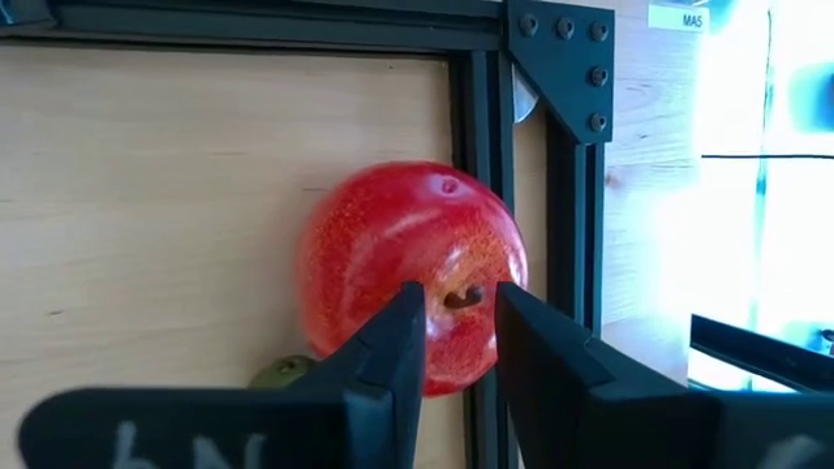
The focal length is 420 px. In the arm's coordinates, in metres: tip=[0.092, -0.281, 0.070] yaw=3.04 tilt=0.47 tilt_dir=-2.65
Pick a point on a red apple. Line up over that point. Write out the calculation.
Red apple: at (411, 271)
Going straight down, the gripper lands at: (430, 293)
Error right in the picture: about -0.005 m
Error up in the picture: about 0.006 m
Picture right, in the arm's axes = (cos(yaw), sin(yaw)) = (cos(3.04), sin(3.04)) = (-0.995, 0.101)
Picture up, in the arm's axes = (-sin(yaw), cos(yaw)) = (-0.101, -0.995)
Move = error right * picture right + error up * picture up = -0.005 * (-0.995, 0.101) + 0.006 * (-0.101, -0.995) = (0.004, -0.006) m
Target = tip + move = (0.092, -0.281) + (0.004, -0.006) = (0.096, -0.287) m
Length of the move = sqrt(0.004^2 + (-0.006)^2) = 0.007 m
Already lined up (within 0.02 m)? 0.007 < 0.02, so yes
